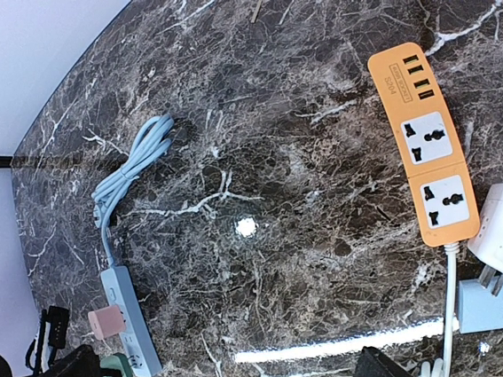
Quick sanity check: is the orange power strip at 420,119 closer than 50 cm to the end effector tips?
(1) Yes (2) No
(1) Yes
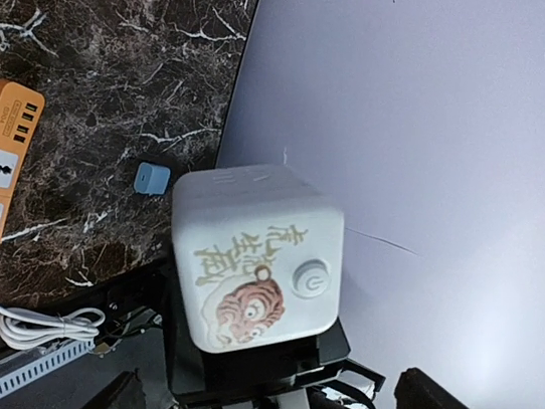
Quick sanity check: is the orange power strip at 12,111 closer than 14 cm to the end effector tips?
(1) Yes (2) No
(2) No
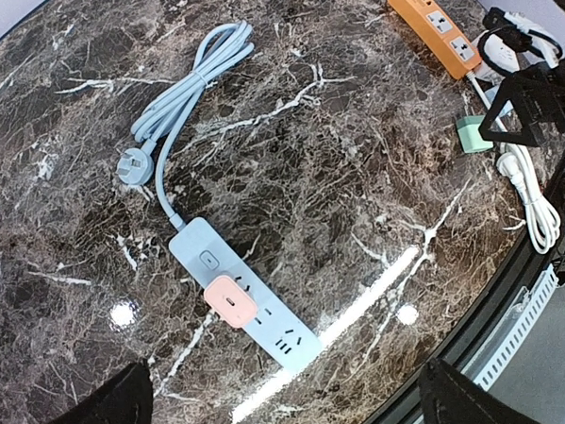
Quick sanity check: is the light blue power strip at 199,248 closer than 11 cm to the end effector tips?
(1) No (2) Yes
(1) No
